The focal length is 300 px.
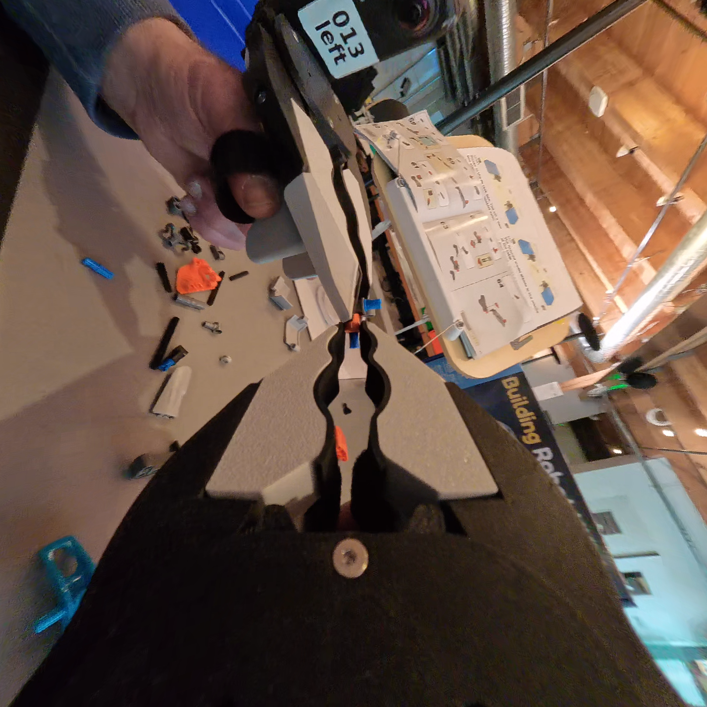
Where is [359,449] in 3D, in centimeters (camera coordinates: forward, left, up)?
(39.9, -0.8, -12.9)

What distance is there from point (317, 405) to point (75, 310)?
17.9 centimetres

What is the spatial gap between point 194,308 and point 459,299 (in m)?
0.30

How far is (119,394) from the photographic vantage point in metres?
0.18

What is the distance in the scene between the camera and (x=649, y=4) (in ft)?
9.13

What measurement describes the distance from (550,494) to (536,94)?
279.61 inches

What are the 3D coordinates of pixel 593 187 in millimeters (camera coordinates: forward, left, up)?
(4187, -3392, 2342)

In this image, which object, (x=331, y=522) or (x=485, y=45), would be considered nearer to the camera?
(x=331, y=522)

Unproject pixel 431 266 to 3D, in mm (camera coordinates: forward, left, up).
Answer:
(360, -94, 105)

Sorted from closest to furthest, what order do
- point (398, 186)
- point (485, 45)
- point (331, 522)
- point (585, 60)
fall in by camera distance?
point (331, 522)
point (398, 186)
point (585, 60)
point (485, 45)

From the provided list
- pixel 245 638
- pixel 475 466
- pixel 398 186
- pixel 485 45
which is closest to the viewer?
pixel 245 638

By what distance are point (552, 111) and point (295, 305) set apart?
21.715 feet

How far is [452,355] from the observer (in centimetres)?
37.2

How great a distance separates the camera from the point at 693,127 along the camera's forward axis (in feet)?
9.13

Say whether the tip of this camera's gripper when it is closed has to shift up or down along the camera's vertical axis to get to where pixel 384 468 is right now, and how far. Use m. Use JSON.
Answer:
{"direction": "down", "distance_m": 0.042}

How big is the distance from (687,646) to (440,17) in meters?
7.89

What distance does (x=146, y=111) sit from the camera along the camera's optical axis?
0.569 feet

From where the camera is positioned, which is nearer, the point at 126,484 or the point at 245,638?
the point at 245,638

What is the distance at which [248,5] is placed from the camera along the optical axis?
408mm

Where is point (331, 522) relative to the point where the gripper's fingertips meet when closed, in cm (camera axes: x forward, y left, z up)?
(4.7, 1.5, -12.8)

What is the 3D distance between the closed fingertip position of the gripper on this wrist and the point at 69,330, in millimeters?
161

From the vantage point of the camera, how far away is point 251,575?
4.7 centimetres

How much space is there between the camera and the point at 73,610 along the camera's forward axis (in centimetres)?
12.0

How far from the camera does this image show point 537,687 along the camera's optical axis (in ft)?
0.12

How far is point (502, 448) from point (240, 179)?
15.5 centimetres

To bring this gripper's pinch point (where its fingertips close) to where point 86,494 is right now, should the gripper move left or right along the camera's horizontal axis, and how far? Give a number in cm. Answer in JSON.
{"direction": "left", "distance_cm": 13.3}

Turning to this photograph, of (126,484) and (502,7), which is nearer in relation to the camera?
(126,484)
